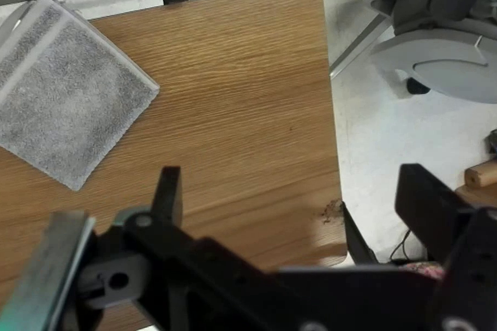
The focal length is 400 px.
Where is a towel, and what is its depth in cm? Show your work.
Location: (55, 97)
Edges: (9, 150), (104, 36)
Size in pixels = sqrt((104 - 9)**2 + (150 - 36)**2) = 148 px
True size ~ 17.6 cm
Distance = focal length * true size / size in pixels = 400 * 17.6 / 148 = 47.6 cm
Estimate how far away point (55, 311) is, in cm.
8.1
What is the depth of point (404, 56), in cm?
92.4
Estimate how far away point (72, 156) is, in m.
0.487
